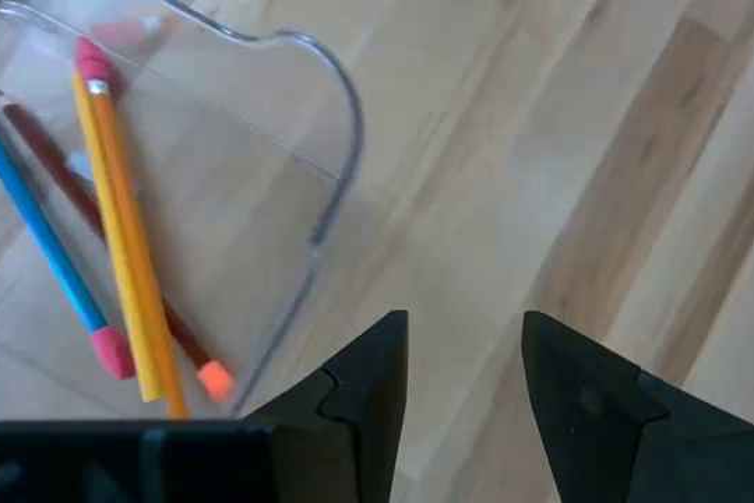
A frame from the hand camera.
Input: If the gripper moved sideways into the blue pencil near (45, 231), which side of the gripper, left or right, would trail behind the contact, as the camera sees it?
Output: Right.
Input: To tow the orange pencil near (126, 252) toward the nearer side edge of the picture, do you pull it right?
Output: No.
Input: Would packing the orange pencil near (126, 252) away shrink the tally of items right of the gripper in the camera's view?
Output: No.
